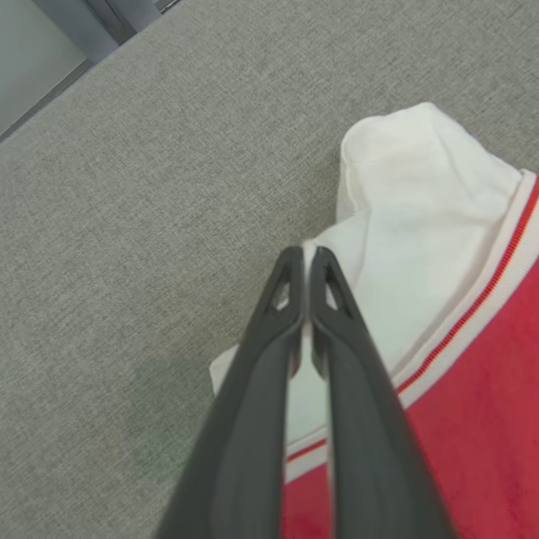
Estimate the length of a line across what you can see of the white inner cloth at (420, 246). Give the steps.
Actual size: about 6.1 cm
Endpoints: (339, 183), (470, 284)
Size in the image = sqrt((470 - 339)^2 + (284 - 183)^2) = 165 px
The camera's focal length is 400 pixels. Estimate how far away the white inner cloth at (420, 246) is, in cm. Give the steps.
Depth = focal length * actual size / size in the image = 400 * 6.1 / 165 = 14.8 cm
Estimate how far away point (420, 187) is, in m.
0.150
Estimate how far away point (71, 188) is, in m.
0.180
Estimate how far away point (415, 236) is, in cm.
14.8
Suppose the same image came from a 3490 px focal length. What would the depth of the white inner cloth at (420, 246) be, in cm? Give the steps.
Depth = focal length * actual size / size in the image = 3490 * 6.1 / 165 = 129.0 cm
